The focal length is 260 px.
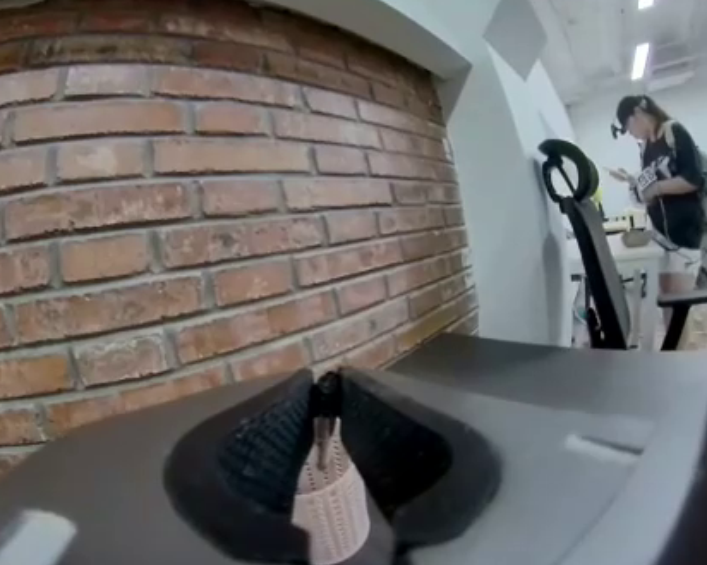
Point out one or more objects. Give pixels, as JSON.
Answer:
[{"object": "holder", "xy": [333, 504]}, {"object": "pen", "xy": [323, 413]}, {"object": "person", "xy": [663, 194]}]

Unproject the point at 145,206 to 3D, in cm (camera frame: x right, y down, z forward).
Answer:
(-24.2, -8.3, 23.4)

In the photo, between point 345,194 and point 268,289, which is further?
point 345,194

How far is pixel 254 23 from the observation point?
29.3cm

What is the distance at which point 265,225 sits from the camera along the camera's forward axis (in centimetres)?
33.5

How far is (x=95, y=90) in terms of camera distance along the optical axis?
6.68 inches

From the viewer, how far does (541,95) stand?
3.623ft

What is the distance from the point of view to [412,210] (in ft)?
1.780

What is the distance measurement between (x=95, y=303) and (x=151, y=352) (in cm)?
8.7

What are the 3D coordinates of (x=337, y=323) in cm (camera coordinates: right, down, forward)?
(-2.6, 6.7, 41.8)

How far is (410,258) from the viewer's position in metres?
0.536

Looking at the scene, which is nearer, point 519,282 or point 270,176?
point 270,176

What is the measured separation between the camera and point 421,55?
48.3 centimetres

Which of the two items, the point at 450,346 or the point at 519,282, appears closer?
the point at 450,346

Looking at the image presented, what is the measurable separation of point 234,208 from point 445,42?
2.014 ft

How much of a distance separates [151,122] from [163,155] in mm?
50

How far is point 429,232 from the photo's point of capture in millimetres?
582

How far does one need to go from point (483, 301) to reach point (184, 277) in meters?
0.729
